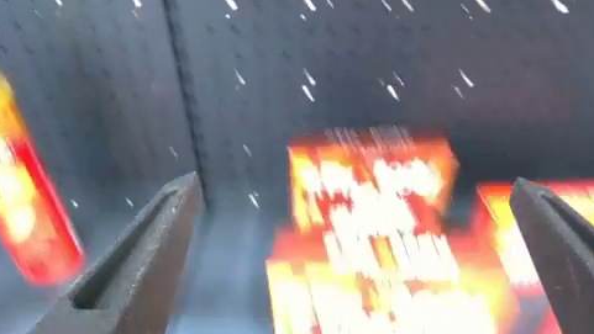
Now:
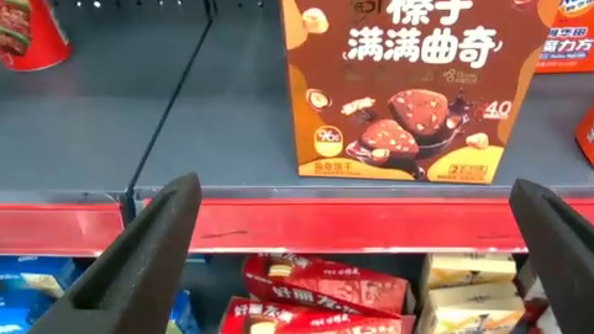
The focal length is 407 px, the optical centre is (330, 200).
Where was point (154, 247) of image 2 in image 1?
on the gripper
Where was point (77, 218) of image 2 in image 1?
out of view
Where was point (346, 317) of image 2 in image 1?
out of view
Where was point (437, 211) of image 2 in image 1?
out of view
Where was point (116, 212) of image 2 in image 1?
out of view
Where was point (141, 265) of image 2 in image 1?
on the gripper
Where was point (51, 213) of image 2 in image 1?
out of view
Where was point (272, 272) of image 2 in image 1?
out of view
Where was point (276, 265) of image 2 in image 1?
out of view
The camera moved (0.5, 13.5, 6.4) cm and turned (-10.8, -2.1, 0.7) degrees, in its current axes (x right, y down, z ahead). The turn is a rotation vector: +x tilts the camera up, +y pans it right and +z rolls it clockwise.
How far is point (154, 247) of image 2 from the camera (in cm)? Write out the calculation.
In image 1: it moves with the camera, so can't triangulate
Depth ≈ 9.1 cm
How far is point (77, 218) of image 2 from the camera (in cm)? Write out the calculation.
In image 1: out of view, so can't triangulate
Depth ≈ 29.6 cm
